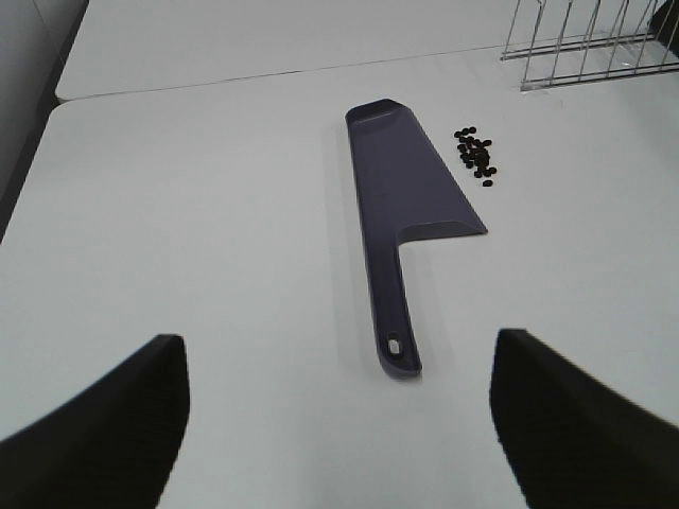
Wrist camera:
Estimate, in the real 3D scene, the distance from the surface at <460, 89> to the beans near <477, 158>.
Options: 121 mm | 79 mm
121 mm
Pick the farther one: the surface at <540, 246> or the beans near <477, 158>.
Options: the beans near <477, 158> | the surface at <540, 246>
the beans near <477, 158>
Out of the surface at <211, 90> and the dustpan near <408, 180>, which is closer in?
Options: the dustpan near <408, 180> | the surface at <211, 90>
the dustpan near <408, 180>
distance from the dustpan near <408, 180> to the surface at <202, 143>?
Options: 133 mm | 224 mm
224 mm
